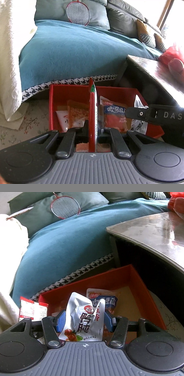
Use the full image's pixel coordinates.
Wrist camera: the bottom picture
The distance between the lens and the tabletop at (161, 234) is 7.5 inches.
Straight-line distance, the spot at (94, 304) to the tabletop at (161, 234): 9.3 inches.
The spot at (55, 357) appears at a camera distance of 1.7 inches.
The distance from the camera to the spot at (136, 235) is 8.2 inches.
